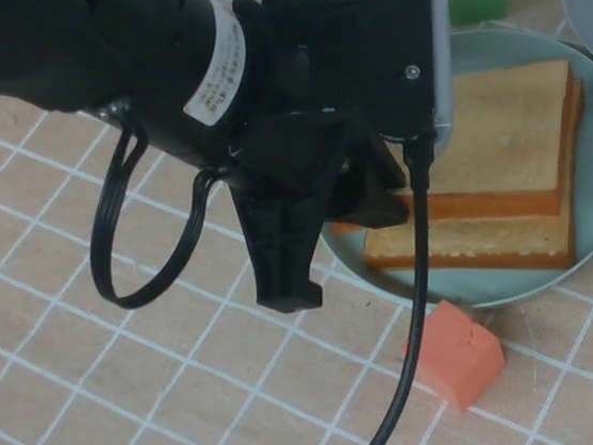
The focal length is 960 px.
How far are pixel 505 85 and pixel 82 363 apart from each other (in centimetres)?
28.2

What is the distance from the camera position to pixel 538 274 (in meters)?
0.50

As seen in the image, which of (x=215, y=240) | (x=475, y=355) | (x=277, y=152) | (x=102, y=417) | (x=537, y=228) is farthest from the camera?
(x=215, y=240)

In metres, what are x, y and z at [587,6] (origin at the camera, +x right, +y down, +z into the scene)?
(0.177, -0.132, 0.584)

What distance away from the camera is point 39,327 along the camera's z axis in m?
0.59

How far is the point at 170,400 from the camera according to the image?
0.53 m

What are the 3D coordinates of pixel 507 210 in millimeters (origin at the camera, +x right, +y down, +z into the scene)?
(110, -7, 501)

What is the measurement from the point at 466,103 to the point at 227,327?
181 millimetres

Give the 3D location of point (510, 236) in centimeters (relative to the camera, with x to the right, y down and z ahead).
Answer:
(11.2, 0.7, 50.2)

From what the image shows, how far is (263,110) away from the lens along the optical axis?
36.5cm

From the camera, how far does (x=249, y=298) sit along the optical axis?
1.813 ft

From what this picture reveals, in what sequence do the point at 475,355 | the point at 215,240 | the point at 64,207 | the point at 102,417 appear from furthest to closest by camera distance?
the point at 64,207 > the point at 215,240 > the point at 102,417 > the point at 475,355

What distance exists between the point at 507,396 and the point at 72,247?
0.28 meters

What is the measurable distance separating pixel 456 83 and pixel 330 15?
0.18 m

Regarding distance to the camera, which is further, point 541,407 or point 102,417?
point 102,417

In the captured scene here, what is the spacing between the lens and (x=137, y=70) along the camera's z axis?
1.086 ft

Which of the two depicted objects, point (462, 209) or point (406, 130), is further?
point (462, 209)

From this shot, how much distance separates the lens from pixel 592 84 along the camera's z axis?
0.55m

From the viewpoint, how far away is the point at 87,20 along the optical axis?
307 millimetres

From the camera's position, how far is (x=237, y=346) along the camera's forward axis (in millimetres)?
538

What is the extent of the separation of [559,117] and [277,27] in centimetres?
19.1

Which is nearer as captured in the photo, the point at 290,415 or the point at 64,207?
the point at 290,415

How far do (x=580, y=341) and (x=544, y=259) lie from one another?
0.155 ft
